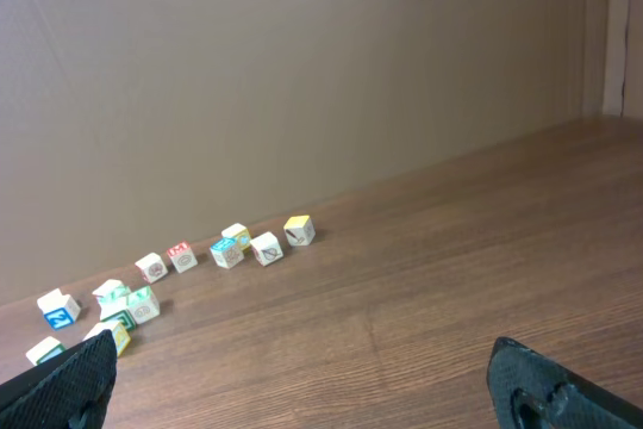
Q1. whats the distance to the pale wooden cube near column 267, row 250 from the gripper fingers
Answer in meters. Number only.
A1. 0.417

